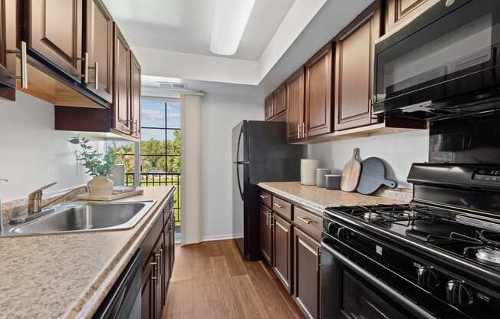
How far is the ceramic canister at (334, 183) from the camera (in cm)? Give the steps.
Opposite edges: (324, 182), (341, 182)
Physical size ≈ 14.3 cm
Size in pixels = 341 - 324 = 17 px
Focal length ≈ 230 px
Depth = focal length · physical size / size in pixels = 230 · 14.3 / 17 = 193.5 cm
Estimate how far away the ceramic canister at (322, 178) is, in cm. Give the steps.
Opposite edges: (323, 168), (323, 187)
Physical size ≈ 18.7 cm
Size in pixels = 187 - 168 = 19 px
Depth = focal length · physical size / size in pixels = 230 · 18.7 / 19 = 226.4 cm
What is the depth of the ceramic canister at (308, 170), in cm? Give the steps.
Opposite edges: (309, 158), (309, 185)
Physical size ≈ 27.8 cm
Size in pixels = 185 - 158 = 27 px
Depth = focal length · physical size / size in pixels = 230 · 27.8 / 27 = 236.8 cm
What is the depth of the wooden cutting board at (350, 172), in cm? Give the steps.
Opposite edges: (357, 147), (347, 192)
Physical size ≈ 38.9 cm
Size in pixels = √((357 - 347)² + (192 - 147)²) = 46 px
Depth = focal length · physical size / size in pixels = 230 · 38.9 / 46 = 194.5 cm
